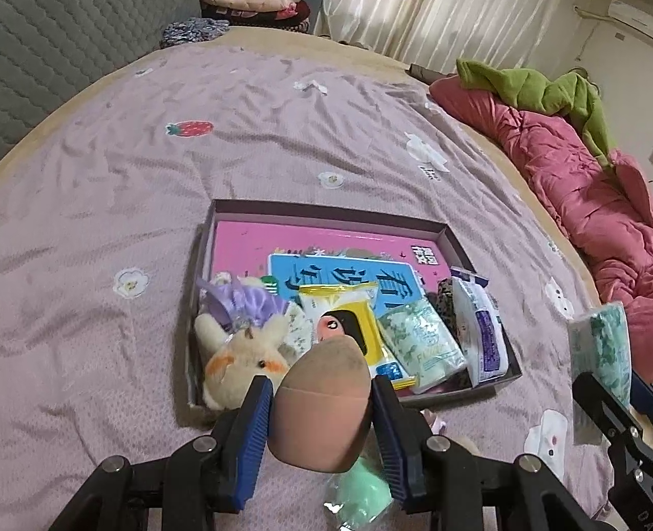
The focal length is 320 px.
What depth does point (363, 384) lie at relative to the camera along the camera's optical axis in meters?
0.104

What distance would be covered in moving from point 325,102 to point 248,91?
16.0cm

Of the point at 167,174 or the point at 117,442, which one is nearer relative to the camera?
the point at 117,442

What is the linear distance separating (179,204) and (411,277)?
0.281 metres

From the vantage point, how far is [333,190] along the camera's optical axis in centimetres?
41.7

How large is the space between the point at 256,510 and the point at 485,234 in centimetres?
47.8

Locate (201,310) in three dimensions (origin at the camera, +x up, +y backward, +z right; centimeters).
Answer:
(-3.0, -20.5, -8.7)

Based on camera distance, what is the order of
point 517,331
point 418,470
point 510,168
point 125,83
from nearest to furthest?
point 418,470
point 517,331
point 125,83
point 510,168

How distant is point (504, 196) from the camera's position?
57.4 cm

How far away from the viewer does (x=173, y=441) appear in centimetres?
17.2

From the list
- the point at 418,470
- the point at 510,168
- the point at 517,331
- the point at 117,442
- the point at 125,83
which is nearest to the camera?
the point at 418,470

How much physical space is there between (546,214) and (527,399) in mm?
606

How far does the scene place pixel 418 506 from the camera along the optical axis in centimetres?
5.8

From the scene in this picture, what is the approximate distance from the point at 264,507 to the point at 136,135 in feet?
1.639

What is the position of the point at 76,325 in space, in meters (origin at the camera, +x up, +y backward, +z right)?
(-0.044, -0.203, -0.214)

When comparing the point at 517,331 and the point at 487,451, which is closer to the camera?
the point at 487,451

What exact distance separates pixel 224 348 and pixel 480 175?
2.051ft

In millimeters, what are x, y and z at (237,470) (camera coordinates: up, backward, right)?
(-50, -64, -22)

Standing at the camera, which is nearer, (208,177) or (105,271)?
(105,271)

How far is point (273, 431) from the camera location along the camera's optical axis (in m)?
0.099

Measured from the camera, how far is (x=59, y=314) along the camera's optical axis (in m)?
0.200

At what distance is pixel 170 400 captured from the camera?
19.8cm

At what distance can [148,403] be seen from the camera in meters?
0.187
